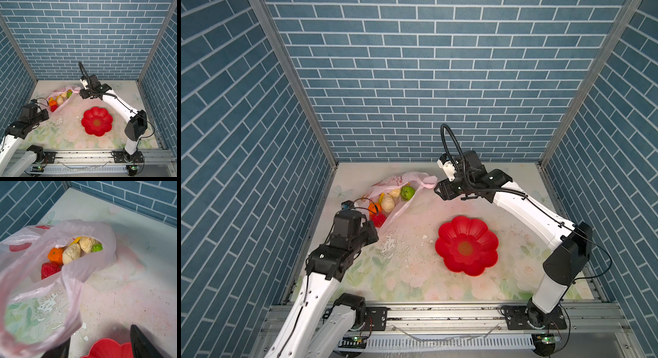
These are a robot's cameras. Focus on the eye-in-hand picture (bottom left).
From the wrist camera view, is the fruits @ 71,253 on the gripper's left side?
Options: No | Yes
Yes
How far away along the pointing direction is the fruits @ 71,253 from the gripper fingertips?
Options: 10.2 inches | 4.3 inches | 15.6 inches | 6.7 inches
10.2 inches
